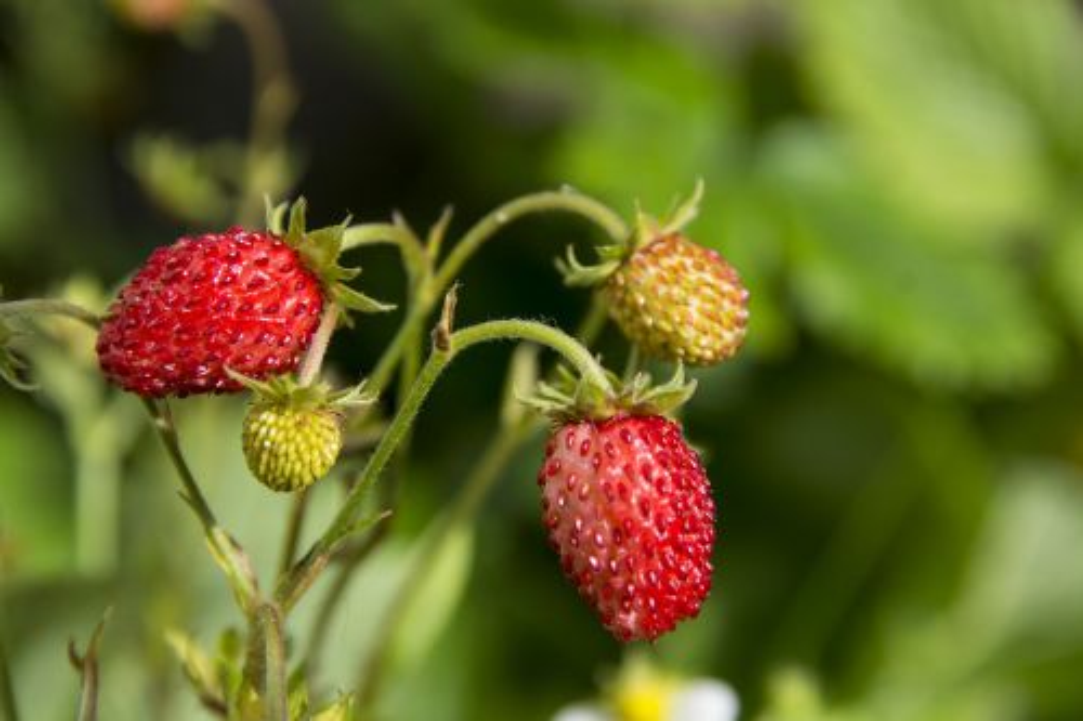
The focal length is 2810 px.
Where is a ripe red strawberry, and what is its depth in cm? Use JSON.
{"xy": [631, 520], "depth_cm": 18.0}
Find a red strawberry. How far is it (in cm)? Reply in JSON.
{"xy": [211, 315], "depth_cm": 18.0}
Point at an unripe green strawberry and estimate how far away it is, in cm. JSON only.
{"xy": [679, 302], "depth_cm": 18.8}
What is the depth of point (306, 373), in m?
0.179
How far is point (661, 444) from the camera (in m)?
0.181
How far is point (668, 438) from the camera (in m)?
0.181
